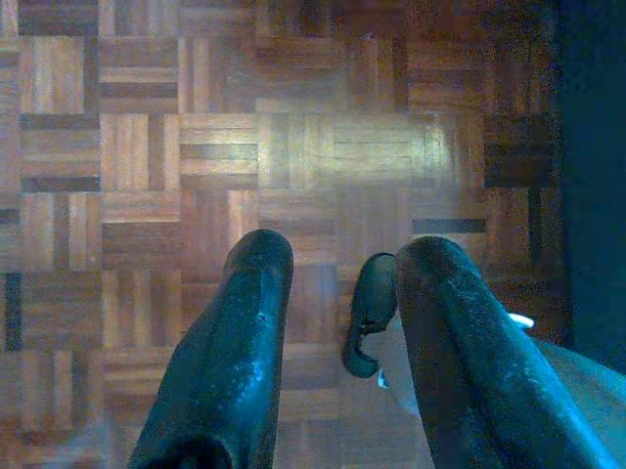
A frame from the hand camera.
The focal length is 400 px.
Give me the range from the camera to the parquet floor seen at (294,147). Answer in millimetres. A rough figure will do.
Approx. 631 millimeters.

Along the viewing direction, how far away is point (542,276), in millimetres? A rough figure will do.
Approx. 645 millimeters.

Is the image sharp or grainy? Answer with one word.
Grainy

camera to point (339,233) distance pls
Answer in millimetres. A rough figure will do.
Approx. 633 millimeters.

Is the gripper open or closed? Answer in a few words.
It is open.

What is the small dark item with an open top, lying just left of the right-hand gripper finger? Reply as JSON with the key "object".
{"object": "shoe"}

